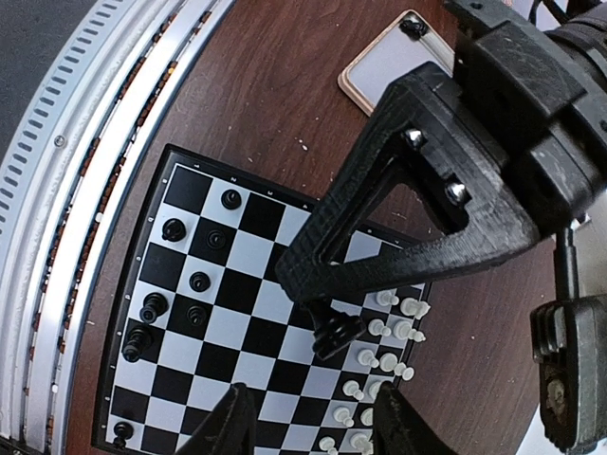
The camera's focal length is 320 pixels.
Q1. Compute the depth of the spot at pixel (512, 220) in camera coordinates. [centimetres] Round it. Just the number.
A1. 7

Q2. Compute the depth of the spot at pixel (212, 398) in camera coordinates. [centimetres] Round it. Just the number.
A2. 24

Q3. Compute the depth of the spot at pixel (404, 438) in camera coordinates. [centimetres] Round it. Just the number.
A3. 6

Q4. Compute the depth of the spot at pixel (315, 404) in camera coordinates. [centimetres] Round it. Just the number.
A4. 27

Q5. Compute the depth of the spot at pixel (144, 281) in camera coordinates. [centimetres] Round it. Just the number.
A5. 22

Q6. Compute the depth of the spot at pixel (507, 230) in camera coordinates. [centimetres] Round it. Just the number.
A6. 7

